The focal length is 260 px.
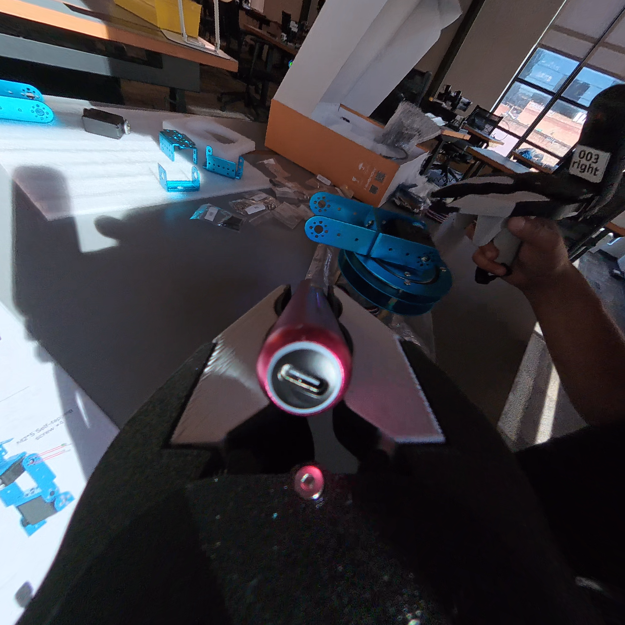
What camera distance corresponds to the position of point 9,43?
0.725 meters

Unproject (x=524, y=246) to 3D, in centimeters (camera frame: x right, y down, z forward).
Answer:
(26.4, -8.2, 32.6)

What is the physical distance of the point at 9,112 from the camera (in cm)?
32.4

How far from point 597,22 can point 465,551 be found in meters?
6.965

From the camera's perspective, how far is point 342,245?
24.5 cm

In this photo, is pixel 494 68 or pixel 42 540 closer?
pixel 42 540

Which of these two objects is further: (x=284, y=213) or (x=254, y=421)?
(x=284, y=213)

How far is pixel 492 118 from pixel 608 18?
209.2cm

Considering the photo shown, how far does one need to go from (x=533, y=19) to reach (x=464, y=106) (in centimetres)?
225.6

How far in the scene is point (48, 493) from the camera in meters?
0.136

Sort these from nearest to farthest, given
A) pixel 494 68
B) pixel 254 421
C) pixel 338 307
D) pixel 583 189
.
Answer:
pixel 254 421, pixel 338 307, pixel 583 189, pixel 494 68

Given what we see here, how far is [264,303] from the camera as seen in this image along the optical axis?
11.5 cm

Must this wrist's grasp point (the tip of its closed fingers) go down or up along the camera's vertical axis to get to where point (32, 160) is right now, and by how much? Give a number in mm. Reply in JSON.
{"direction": "up", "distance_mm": 157}

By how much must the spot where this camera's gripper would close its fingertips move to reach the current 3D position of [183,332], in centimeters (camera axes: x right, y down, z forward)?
(-10.9, 3.1, 6.9)

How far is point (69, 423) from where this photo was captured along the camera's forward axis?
0.517 ft

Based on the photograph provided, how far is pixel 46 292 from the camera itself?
0.205 metres

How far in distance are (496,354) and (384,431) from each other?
358mm

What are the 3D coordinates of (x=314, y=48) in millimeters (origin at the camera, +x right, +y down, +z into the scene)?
(3, -442, 439)

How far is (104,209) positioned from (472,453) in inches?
14.71

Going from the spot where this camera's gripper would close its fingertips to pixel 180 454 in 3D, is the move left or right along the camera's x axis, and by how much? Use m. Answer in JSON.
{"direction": "left", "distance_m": 0.030}

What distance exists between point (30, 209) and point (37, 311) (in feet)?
0.439

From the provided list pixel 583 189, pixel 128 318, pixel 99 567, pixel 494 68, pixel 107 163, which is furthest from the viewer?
pixel 494 68

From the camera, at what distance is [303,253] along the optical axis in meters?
0.351

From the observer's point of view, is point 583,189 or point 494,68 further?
point 494,68

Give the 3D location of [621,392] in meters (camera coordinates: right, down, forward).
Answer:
(0.363, 0.094, 0.308)

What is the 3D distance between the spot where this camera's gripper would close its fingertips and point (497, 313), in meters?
0.396

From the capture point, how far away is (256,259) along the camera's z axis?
1.026ft
